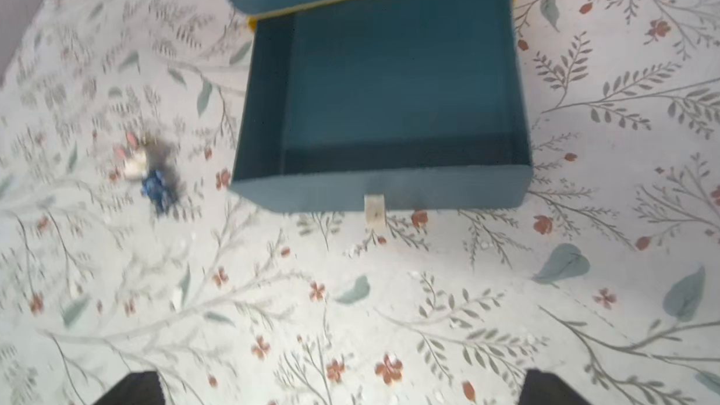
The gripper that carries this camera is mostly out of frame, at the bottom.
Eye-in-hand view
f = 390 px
Figure out whether the drawer at (386, 96) lies left or right of the hand.
A. right
B. left
A.
Along the approach axis, how far is the drawer at (386, 96) ahead of the jaws?
A. 25.5 centimeters
B. 41.9 centimeters
C. 68.9 centimeters
D. 15.5 centimeters
A.
